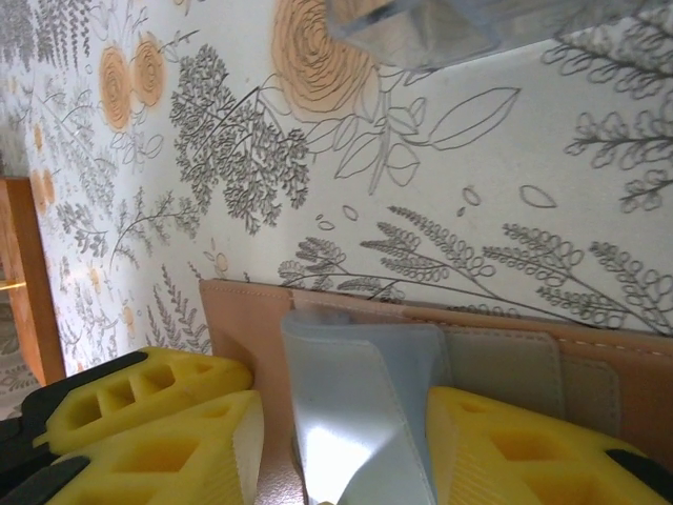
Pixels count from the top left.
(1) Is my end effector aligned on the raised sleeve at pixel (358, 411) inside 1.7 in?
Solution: yes
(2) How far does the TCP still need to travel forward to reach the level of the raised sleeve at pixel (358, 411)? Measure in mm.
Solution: around 16 mm
